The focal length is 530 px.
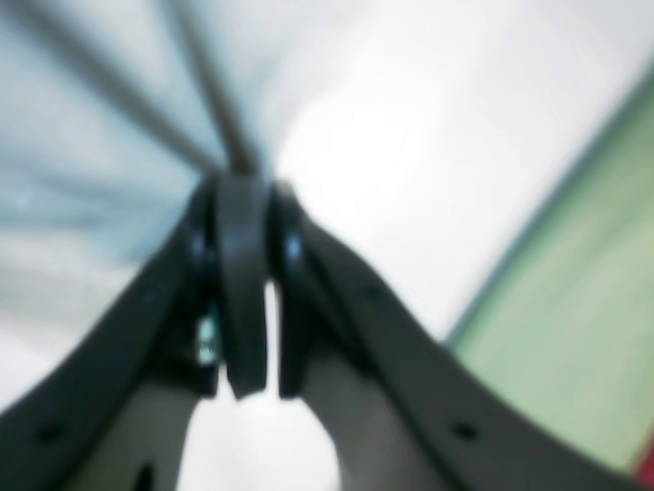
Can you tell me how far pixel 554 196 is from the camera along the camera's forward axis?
287 mm

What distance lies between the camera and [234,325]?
0.309 feet

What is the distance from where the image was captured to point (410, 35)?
19.5cm

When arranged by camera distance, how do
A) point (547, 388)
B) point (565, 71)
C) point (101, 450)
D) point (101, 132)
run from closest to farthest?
1. point (101, 450)
2. point (101, 132)
3. point (565, 71)
4. point (547, 388)

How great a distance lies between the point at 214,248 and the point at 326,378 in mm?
31

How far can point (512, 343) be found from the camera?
0.31 meters

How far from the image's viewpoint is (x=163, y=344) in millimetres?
76

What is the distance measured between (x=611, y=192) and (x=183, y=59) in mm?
268

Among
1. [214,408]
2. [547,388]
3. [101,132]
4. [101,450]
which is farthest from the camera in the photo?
[547,388]

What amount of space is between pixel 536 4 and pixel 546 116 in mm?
53

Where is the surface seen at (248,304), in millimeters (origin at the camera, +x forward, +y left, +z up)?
(94, 15, -11)

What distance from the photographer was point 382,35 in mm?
187

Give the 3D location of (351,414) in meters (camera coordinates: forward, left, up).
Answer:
(0.080, -0.003, -0.026)

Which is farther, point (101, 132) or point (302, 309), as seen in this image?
point (101, 132)

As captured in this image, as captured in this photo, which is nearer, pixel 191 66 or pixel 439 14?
pixel 191 66

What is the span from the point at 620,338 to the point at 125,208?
377 mm

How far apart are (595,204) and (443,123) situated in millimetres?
141

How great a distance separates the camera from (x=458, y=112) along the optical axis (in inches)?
8.88

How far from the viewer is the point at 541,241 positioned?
291mm

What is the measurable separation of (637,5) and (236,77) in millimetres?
229

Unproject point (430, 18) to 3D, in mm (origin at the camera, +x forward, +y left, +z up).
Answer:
(199, -37, 83)

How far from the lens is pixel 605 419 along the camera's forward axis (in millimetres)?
439

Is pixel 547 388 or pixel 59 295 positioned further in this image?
pixel 547 388
